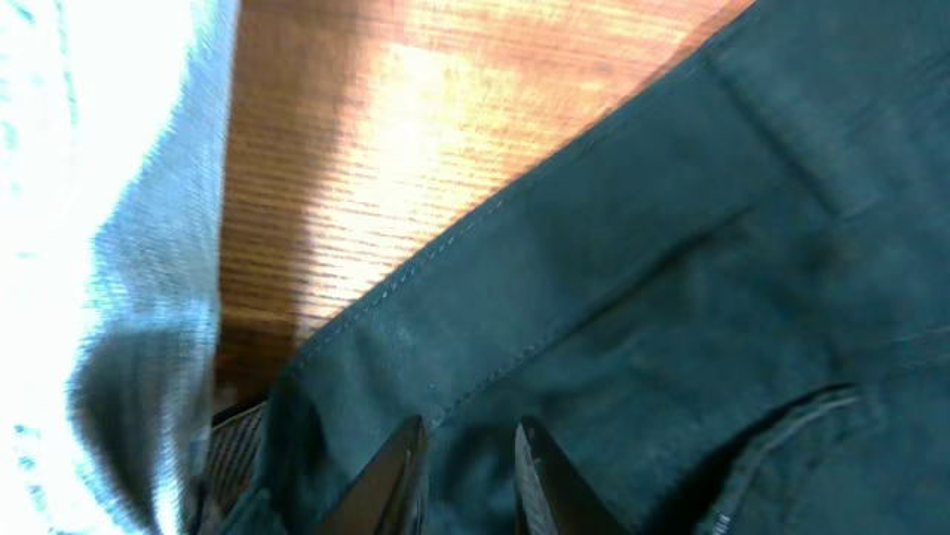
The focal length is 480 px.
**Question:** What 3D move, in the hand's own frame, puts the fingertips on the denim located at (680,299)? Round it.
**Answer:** Roughly 6 centimetres to the right, 1 centimetre up and 4 centimetres forward.

